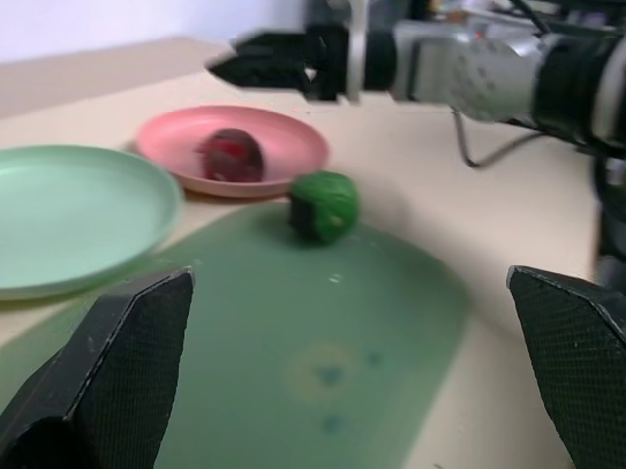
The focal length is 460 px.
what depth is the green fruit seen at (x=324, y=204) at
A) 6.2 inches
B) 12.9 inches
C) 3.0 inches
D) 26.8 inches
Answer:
B
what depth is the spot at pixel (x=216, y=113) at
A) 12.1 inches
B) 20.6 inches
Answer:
B
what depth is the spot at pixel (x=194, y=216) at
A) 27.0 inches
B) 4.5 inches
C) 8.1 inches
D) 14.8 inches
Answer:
D
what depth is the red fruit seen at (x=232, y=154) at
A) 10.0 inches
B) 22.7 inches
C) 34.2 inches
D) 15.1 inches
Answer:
D
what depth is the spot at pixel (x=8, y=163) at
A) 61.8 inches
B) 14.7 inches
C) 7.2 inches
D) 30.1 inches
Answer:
B
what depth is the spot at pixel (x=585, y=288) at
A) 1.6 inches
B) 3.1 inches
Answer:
B
